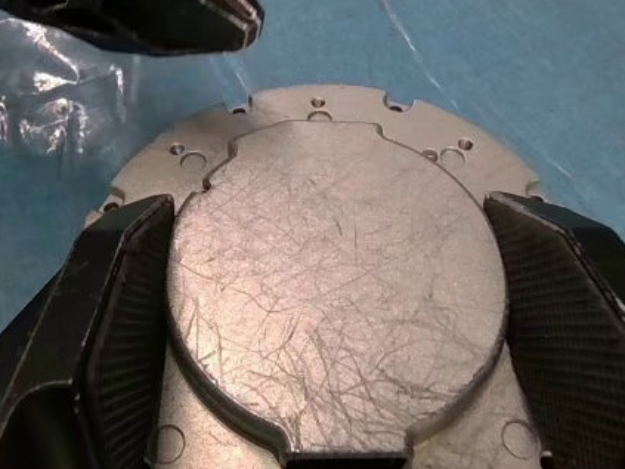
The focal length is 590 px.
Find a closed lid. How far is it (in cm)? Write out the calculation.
Position in the image: (334, 274)
Edge pixels: (211, 187), (456, 395)
Span in the image = sqrt((456 - 211)^2 + (395 - 187)^2) = 321 px
Actual span ≈ 5.0 cm
Depth = focal length * actual span / span in the image = 590 * 5.0 / 321 = 9.2 cm
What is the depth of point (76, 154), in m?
0.157
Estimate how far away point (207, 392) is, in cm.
8.0
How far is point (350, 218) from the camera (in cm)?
9.7
